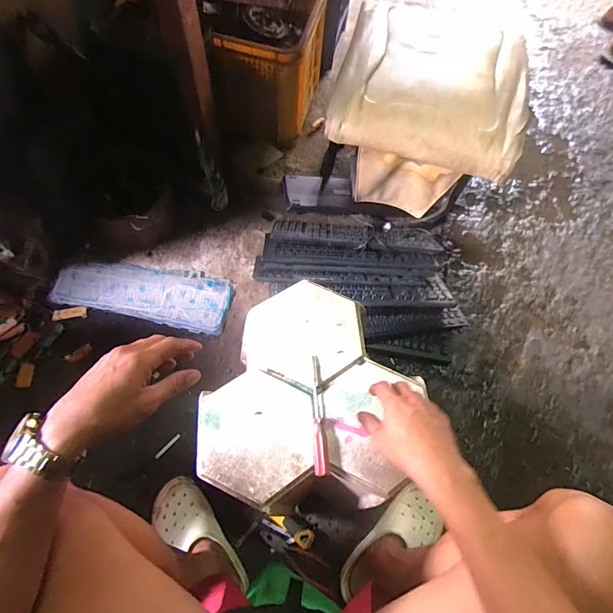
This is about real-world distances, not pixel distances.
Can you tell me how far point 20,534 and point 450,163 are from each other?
860 millimetres

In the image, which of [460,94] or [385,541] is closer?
[385,541]

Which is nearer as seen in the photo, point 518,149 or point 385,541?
point 385,541

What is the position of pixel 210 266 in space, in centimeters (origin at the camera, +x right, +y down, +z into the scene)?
(-24.9, -10.3, 94.8)

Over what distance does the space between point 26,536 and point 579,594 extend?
1.639 feet

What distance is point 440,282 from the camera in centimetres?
92.0

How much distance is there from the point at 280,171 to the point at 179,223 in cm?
34.7

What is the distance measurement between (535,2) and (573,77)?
501 mm

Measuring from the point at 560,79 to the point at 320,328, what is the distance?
55.68 inches

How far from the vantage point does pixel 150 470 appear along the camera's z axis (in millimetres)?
769

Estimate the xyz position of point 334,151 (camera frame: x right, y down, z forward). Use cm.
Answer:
(7.5, -42.0, 98.7)

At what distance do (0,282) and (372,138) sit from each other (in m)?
0.921

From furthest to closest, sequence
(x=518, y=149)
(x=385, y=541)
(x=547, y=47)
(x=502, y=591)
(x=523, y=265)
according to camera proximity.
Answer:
(x=547, y=47), (x=523, y=265), (x=518, y=149), (x=385, y=541), (x=502, y=591)

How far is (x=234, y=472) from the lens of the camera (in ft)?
1.841

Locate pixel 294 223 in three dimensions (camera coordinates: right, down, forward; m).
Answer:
(-0.033, -0.224, 0.984)

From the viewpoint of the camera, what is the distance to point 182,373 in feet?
1.311

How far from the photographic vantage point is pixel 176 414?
0.801 meters

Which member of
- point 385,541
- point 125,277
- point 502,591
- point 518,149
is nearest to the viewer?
point 502,591

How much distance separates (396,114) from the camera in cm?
73.4

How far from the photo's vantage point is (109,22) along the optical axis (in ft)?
2.764

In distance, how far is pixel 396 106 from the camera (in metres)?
0.730

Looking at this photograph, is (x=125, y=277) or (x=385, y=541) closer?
(x=385, y=541)

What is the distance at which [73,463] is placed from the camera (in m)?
0.330
